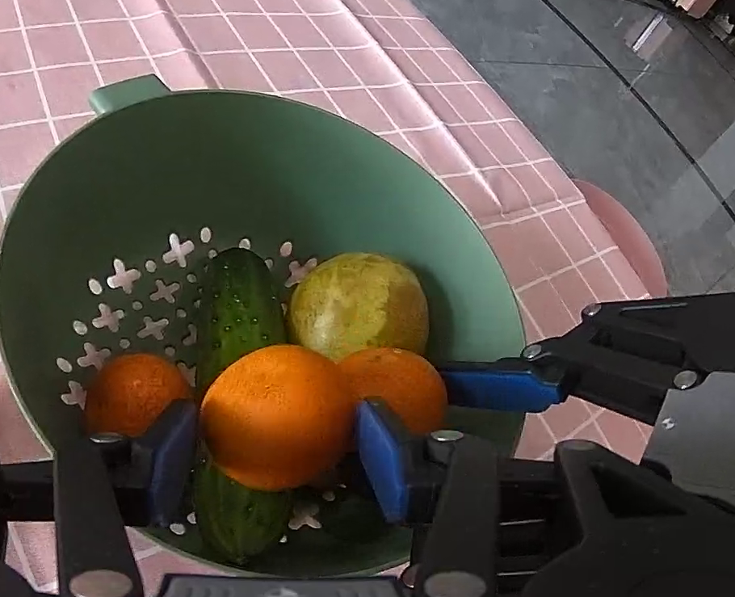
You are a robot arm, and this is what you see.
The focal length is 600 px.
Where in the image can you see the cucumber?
[238, 309]
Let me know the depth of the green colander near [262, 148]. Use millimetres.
261 mm
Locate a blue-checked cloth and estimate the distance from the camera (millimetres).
not in the image
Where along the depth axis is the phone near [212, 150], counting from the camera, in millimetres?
no phone in this image
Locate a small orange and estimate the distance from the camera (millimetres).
[133, 394], 194 mm
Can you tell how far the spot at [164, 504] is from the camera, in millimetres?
99 mm
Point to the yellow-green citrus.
[359, 305]
